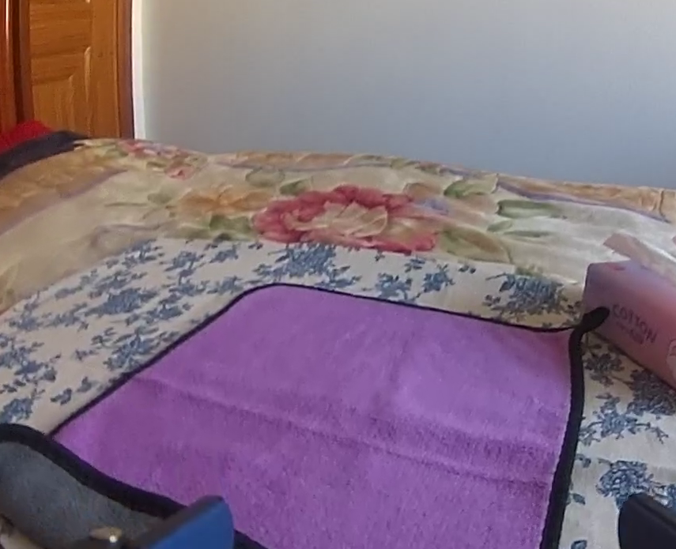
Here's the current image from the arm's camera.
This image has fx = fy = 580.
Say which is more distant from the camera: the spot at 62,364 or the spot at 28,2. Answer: The spot at 28,2
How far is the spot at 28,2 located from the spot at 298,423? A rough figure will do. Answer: 1010 mm
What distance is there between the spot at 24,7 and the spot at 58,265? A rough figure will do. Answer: 619 mm
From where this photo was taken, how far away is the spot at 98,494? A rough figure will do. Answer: 243 mm
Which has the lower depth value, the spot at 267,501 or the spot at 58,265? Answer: The spot at 267,501
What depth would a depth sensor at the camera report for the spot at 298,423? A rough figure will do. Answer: 324 mm
